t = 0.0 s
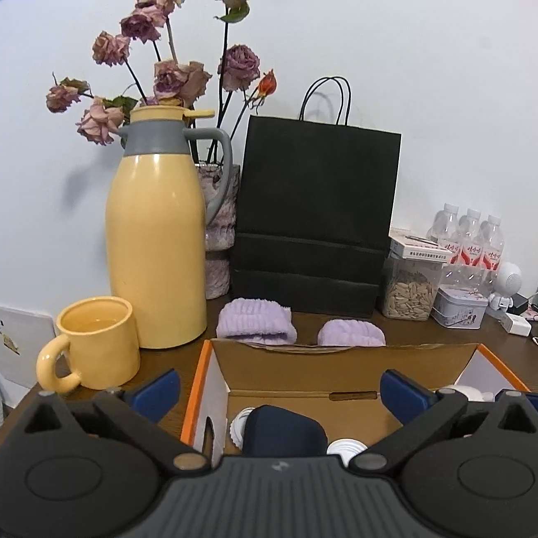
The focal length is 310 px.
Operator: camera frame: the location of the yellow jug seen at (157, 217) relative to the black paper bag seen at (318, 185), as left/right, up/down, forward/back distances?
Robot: Left by 0.204 m, down by 0.086 m, back by 0.139 m.
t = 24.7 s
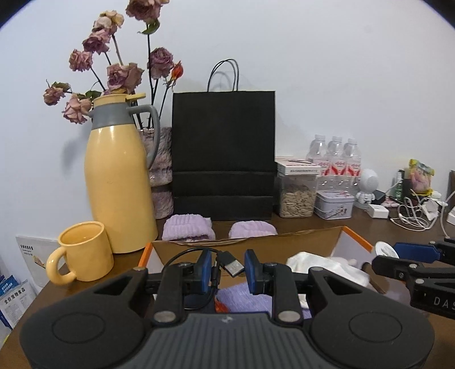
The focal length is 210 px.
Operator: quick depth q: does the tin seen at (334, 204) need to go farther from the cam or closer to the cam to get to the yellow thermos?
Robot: Closer.
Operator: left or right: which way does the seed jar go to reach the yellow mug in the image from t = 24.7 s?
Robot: Left.
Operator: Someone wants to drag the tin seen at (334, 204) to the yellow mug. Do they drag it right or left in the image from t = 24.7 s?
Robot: Left.
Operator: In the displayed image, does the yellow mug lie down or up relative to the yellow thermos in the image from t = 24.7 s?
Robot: Down.
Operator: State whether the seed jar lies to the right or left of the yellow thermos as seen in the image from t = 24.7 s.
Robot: Right.
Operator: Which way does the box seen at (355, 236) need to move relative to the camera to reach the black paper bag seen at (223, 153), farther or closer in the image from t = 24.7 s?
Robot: Farther.
